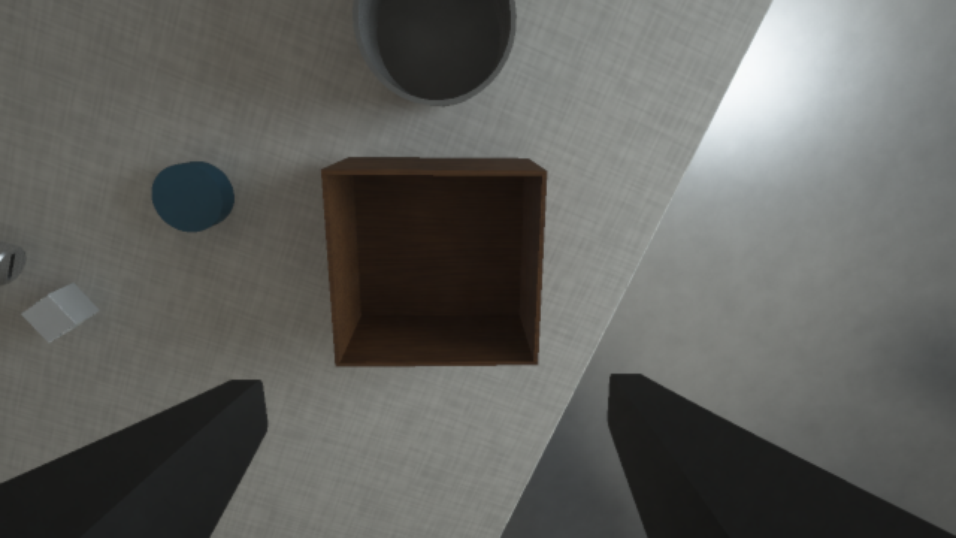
Q1. what's the side-to-side gap from the fingers to the cylinder
[m]
A1. Around 0.184 metres left.

Q2. How far above or below the gripper's pointing line is the mug in the wrist camera image (m)?
A2. 0.113 metres up in the tool frame.

Q3. Am I to the right of the block, meaning I should slide left? Write 1 for yes and 0 for no.
A3. 1

Q4. Please say whether the bin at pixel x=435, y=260 lies to the right of the robot's hand. Write 1 for yes and 0 for no.
A4. 0

Q5. Does the TCP fall short of the block after 0.4 metres along its heading? Write 1 for yes and 0 for no.
A5. 0

Q6. What distance is point x=290, y=163 from the robot's fingertips (m)?
A6. The gap is 0.306 metres.

Q7. How far to the left or right of where the gripper is pointing is the mug (m)?
A7. Close to 0.018 metres left.

